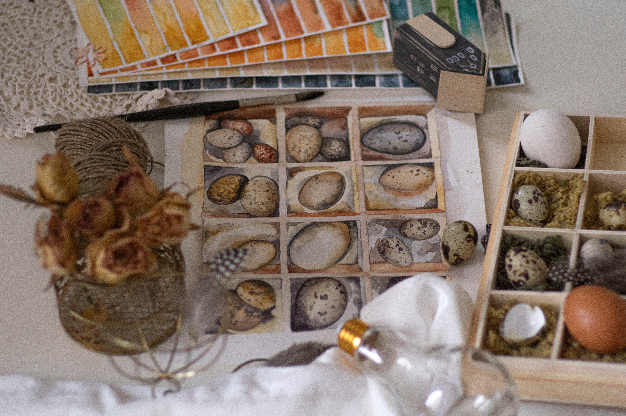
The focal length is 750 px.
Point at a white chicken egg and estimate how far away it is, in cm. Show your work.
Location: (551, 139)
Endpoints: (526, 117), (578, 161)
Size in pixels = sqrt((578 - 526)**2 + (161 - 117)**2) = 68 px
True size ~ 5.2 cm
Depth = focal length * true size / size in pixels = 750 * 5.2 / 68 = 57.4 cm
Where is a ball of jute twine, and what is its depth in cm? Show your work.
Location: (101, 151)
Endpoints: (54, 147), (149, 152)
Size in pixels = sqrt((149 - 54)**2 + (152 - 147)**2) = 95 px
True size ~ 7.2 cm
Depth = focal length * true size / size in pixels = 750 * 7.2 / 95 = 56.8 cm
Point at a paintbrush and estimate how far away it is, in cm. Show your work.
Location: (200, 108)
Endpoints: (32, 131), (323, 93)
Size in pixels = sqrt((323 - 32)**2 + (131 - 93)**2) = 293 px
True size ~ 25.7 cm
Depth = focal length * true size / size in pixels = 750 * 25.7 / 293 = 65.8 cm
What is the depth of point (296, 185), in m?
0.63
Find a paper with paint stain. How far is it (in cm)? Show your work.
Location: (291, 56)
Endpoints: (91, 78), (389, 40)
Size in pixels = sqrt((389 - 91)**2 + (78 - 40)**2) = 300 px
True size ~ 28.4 cm
Depth = focal length * true size / size in pixels = 750 * 28.4 / 300 = 71.0 cm
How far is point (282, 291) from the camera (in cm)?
56.9
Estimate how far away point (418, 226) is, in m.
0.60
